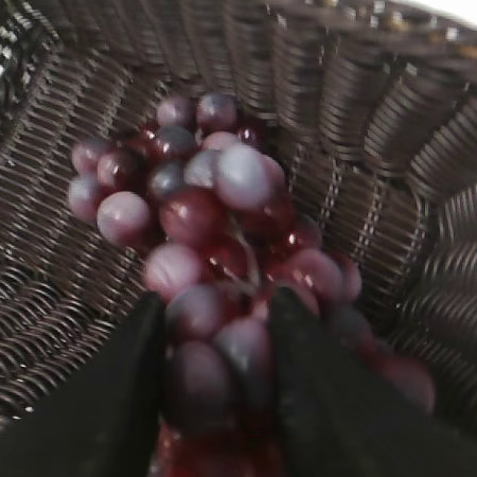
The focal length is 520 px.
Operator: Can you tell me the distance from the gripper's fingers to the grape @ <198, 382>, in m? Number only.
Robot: 0.020
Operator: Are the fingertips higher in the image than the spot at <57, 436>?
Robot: yes
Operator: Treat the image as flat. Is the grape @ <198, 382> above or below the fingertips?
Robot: below
